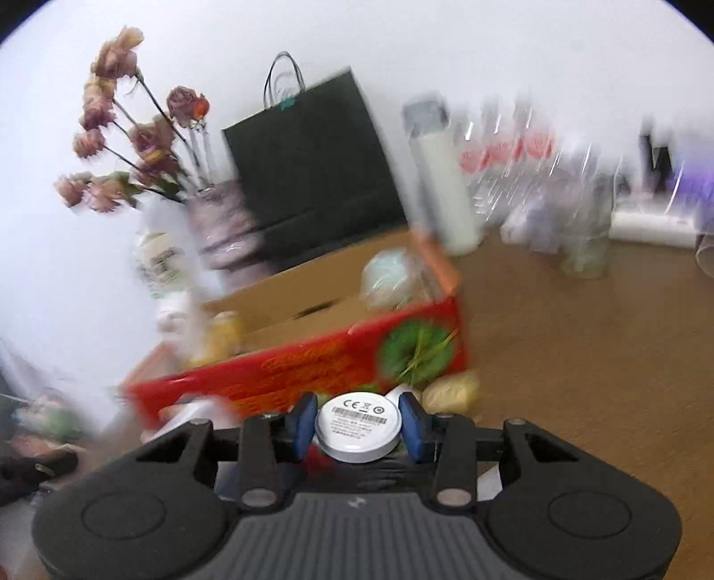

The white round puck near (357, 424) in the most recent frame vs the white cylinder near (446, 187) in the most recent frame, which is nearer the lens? the white round puck
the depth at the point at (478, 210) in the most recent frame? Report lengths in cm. 53.4 cm
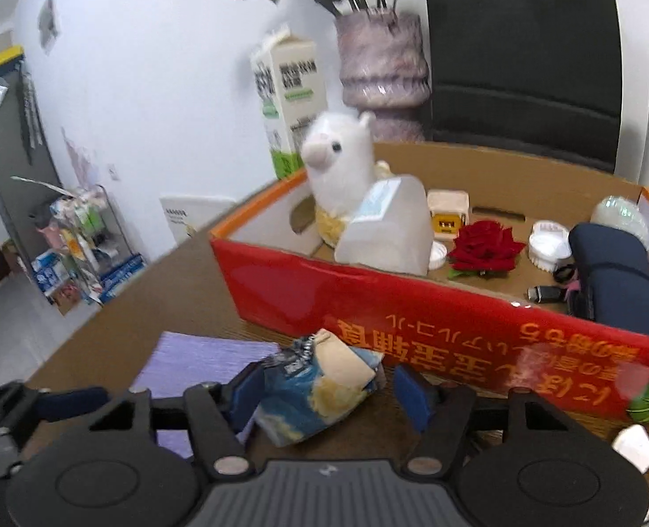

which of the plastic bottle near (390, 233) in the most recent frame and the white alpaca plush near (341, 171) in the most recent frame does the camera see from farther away the white alpaca plush
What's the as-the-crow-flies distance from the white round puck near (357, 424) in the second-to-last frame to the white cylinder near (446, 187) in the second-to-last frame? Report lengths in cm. 40.2 cm
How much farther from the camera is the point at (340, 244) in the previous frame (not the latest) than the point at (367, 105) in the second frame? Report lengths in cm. 11.6 cm
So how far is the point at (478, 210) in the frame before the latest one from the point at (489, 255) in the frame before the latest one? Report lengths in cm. 14.7 cm
